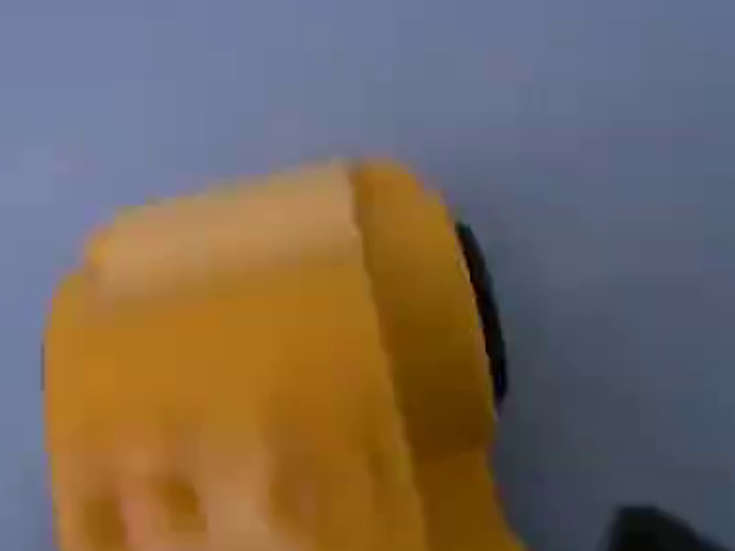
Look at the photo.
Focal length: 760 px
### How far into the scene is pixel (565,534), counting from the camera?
About 126 mm

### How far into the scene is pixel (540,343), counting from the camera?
About 132 mm

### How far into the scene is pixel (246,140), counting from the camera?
About 142 mm

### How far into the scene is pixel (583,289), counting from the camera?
About 135 mm

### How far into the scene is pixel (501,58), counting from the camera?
About 143 mm

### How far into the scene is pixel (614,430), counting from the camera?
About 129 mm

